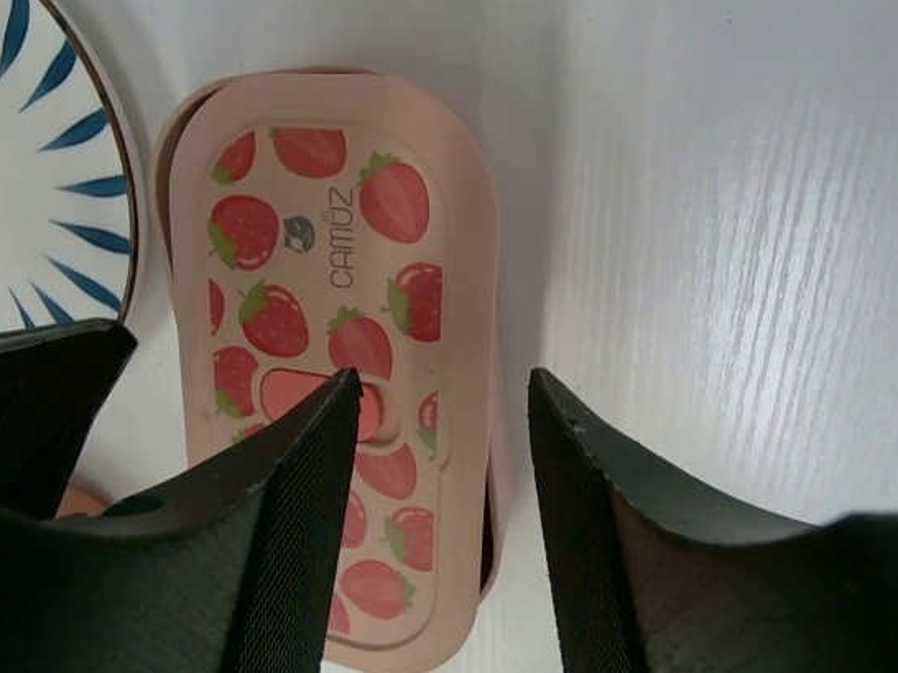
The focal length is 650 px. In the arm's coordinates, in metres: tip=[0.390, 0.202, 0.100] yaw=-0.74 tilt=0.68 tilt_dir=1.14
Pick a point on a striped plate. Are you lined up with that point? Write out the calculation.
Striped plate: at (33, 219)
Going straight down, the gripper lands at: (462, 345)
Error right in the image ~ -0.187 m
Error up in the image ~ 0.021 m
Image right, in the arm's axes = (cos(yaw), sin(yaw)) = (cos(-0.74), sin(-0.74)) = (0.738, -0.674)
Image up, in the arm's axes = (-sin(yaw), cos(yaw)) = (0.674, 0.738)
Move = error right * image right + error up * image up = -0.187 * (0.738, -0.674) + 0.021 * (0.674, 0.738) = (-0.124, 0.142) m
Target = tip + move = (0.390, 0.202) + (-0.124, 0.142) = (0.266, 0.344) m
Length of the move = sqrt((-0.124)**2 + 0.142**2) = 0.189 m
Lined up (within 0.02 m)? 0.189 >= 0.02, so no
